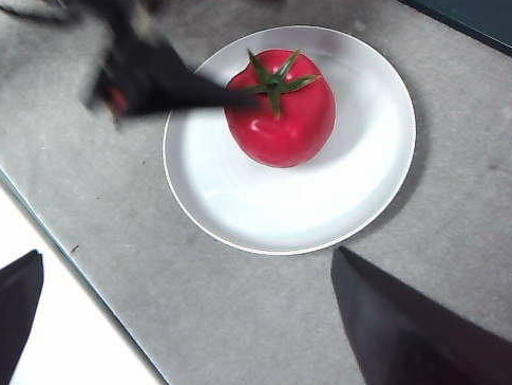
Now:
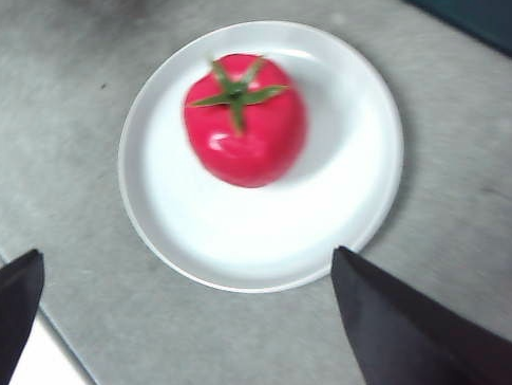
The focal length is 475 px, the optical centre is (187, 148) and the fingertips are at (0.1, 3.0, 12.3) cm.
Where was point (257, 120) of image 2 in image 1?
[292, 106]
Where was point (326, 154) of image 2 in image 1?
[350, 141]
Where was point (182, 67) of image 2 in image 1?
[219, 66]
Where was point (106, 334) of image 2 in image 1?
[147, 300]
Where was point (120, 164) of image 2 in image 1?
[164, 149]
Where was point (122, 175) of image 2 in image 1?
[165, 159]
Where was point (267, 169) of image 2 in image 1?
[300, 150]
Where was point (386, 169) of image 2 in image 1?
[404, 152]
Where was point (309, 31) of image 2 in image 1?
[335, 34]
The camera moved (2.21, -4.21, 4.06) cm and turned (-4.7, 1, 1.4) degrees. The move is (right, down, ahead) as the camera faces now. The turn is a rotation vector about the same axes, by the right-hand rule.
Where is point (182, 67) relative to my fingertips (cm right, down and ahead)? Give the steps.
Match in image 1: (219, 66)
Lens distortion: small
With the camera's turn undone = (219, 66) rotated by (4.7, -1, -1.4) degrees = (209, 25)
Shift in y = 25 - 67 = -42 px
Pixels from centre = 25 - 148 = -123 px
Depth = (focal length * move down - pixels from centre * move ahead) / shift = (475 * (-4.21) - (-123) * 4.06) / (-42) = (-1999.75 - (-499.38)) / (-42) = -1500.37 / (-42) = 35.7 cm
Right of the camera = (x - centre x) * depth / focal length = (182 - 187) * 35.7 / 475 = -0.4 cm
Down from the camera = (y - centre y) * depth / focal length = (67 - 148) * 35.7 / 475 = -6.1 cm
Offset = (right, down, depth) - fingertips = (-0.4, -6.1, 35.7) - (0.1, 3.0, 12.3) = (-0.5, -9.1, 23.4) cm
Between the fingers? no
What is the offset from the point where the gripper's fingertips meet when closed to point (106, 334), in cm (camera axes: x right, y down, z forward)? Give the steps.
Match in image 1: (147, 300)
Lens distortion: small
With the camera's turn undone = (147, 300) rotated by (4.7, -1, -1.4) degrees = (143, 259)
Shift in y = 259 - 334 = -75 px
Pixels from centre = 259 - 148 = 111 px
Depth = (focal length * move down - pixels from centre * move ahead) / shift = (475 * (-4.21) - 111 * 4.06) / (-75) = (-1999.75 - 450.66) / (-75) = -2450.41 / (-75) = 32.7 cm
Right of the camera = (x - centre x) * depth / focal length = (106 - 187) * 32.7 / 475 = -5.6 cm
Down from the camera = (y - centre y) * depth / focal length = (334 - 148) * 32.7 / 475 = 12.8 cm
Offset = (right, down, depth) - fingertips = (-5.6, 12.8, 32.7) - (0.1, 3.0, 12.3) = (-5.7, 9.8, 20.4) cm
Between the fingers? no
